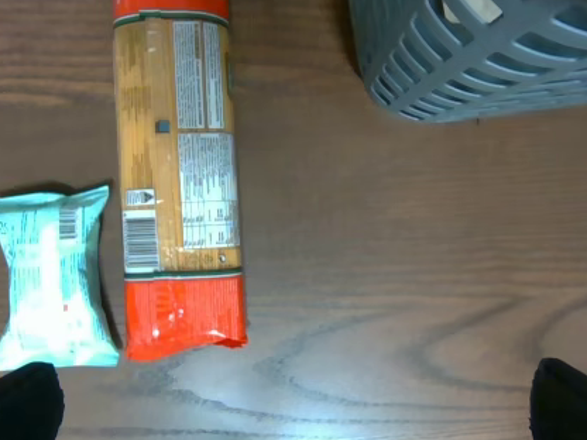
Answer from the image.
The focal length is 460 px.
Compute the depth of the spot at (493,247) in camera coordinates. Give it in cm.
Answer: 37.0 centimeters
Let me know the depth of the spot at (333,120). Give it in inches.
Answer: 14.2 inches
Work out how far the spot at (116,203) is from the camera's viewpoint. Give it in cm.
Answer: 34.0 centimeters
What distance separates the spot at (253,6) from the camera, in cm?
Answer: 35.5 centimeters
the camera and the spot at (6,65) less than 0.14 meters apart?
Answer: no
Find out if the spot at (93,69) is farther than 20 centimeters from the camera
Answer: yes
